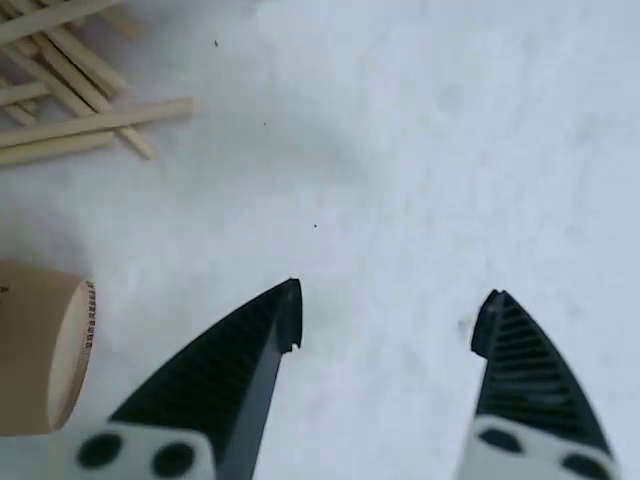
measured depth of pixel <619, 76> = 0.174 meters.
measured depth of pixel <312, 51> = 0.167 meters.
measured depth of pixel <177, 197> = 0.177 meters.
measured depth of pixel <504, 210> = 0.184 meters.
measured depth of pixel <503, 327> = 0.111 meters.
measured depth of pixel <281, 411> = 0.202 meters.
